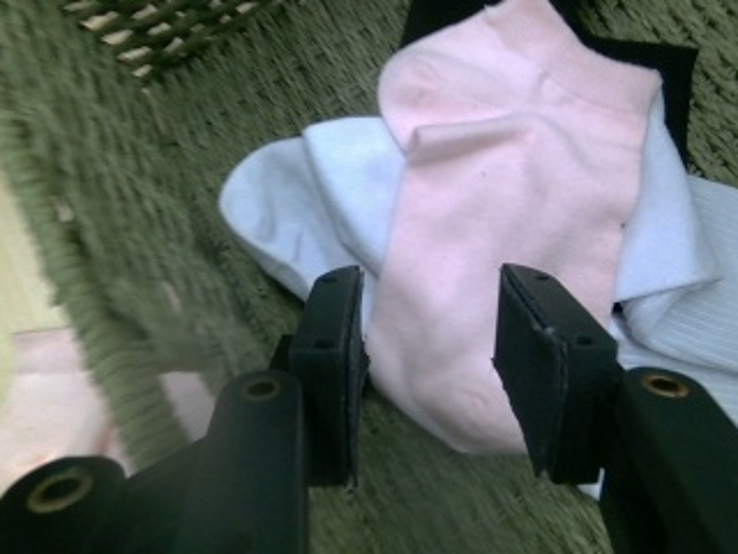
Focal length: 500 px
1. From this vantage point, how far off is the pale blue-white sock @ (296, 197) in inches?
About 7.7 inches
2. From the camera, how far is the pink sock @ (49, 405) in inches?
About 8.9 inches
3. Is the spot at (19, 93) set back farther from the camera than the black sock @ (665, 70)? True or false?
False
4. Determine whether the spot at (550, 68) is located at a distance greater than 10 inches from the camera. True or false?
False
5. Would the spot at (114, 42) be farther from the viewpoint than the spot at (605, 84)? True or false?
True
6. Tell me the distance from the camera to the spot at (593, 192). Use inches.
About 6.7 inches
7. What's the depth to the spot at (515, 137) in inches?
About 6.8 inches
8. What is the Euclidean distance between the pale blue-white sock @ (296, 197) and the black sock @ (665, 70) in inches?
About 6.1 inches
